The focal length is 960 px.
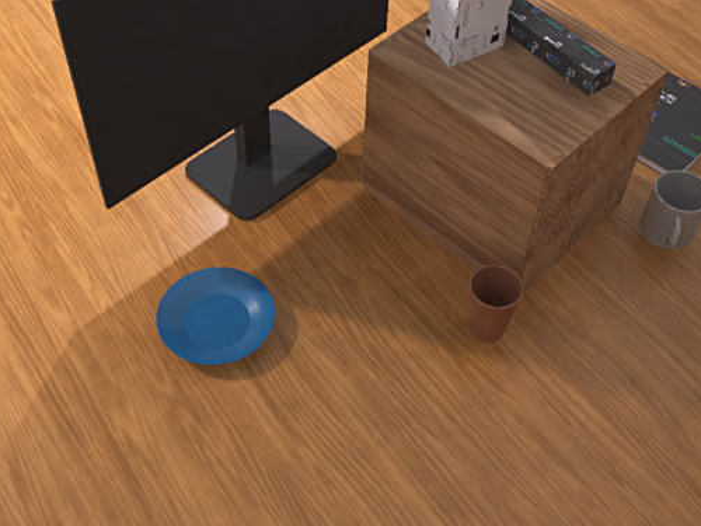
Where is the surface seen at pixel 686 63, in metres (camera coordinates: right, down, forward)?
(0.633, -0.376, 1.806)

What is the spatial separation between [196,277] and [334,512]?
422 mm

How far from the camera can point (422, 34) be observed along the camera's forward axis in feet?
4.561

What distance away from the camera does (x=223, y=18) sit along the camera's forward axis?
132.8 centimetres

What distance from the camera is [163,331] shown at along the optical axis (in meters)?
1.384

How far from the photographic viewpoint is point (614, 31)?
1.860 meters

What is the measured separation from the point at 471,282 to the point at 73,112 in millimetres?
797

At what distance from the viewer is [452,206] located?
143.4 centimetres

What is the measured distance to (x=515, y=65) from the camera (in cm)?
135.3

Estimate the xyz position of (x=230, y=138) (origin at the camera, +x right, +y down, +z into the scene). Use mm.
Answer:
(-207, -215, 1642)

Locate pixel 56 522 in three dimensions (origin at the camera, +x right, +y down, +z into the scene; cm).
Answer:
(-37.6, 33.2, 122.4)

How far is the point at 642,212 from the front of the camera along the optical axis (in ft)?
5.164

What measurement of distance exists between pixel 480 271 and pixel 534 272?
12.4 cm

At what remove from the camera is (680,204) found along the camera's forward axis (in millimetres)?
1558

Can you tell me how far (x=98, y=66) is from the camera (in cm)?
120.9
